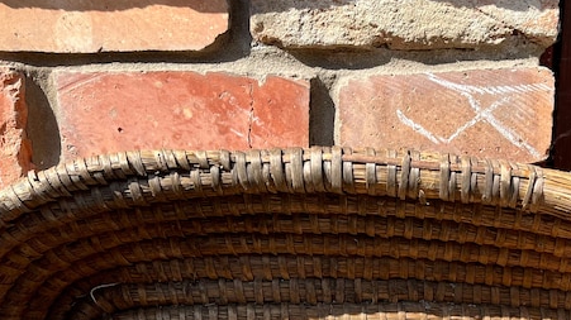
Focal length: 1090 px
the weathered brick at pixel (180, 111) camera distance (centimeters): 70.6
